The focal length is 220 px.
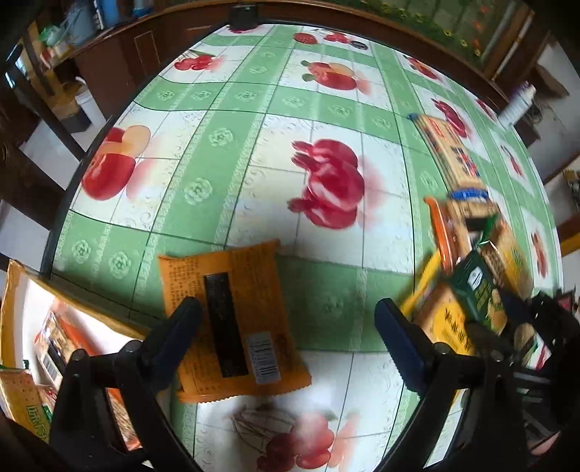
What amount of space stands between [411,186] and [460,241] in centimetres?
6.7

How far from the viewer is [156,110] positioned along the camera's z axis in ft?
0.598

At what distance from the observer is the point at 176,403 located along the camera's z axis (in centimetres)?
10.4

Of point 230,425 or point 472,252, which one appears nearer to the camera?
point 230,425

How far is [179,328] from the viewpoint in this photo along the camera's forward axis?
3.25 inches

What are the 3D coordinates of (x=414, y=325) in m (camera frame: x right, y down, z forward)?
(0.054, 0.036, 0.078)

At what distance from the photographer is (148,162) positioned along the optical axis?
0.161 m

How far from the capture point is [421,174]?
18.5cm

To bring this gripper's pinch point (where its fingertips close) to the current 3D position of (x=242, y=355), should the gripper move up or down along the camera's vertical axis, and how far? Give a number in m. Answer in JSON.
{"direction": "down", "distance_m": 0.027}

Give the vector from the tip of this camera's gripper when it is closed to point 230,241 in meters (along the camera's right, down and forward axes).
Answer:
(-0.038, -0.034, 0.015)

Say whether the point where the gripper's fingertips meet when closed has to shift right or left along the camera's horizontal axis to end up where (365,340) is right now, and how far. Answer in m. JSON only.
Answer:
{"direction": "right", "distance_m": 0.052}

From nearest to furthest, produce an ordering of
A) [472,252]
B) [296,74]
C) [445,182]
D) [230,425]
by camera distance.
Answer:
1. [230,425]
2. [472,252]
3. [445,182]
4. [296,74]

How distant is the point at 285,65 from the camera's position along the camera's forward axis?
23.0 cm

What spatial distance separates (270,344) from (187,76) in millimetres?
307

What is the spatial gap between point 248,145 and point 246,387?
17.5 centimetres

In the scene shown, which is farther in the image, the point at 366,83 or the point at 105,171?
the point at 366,83

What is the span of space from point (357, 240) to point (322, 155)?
0.077 meters

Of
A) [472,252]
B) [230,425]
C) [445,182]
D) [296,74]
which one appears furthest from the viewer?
[296,74]

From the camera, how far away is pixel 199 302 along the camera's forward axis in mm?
112

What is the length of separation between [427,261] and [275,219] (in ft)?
0.410

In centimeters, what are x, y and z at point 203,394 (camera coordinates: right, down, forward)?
(-4.7, 8.6, 9.6)

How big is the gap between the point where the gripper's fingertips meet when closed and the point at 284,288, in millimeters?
9

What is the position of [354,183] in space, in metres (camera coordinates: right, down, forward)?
(0.054, -0.045, 0.171)

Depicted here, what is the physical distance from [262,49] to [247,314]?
35.6 cm

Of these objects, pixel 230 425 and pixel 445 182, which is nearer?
pixel 230 425

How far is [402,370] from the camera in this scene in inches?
2.83

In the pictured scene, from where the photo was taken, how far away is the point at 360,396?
0.117m
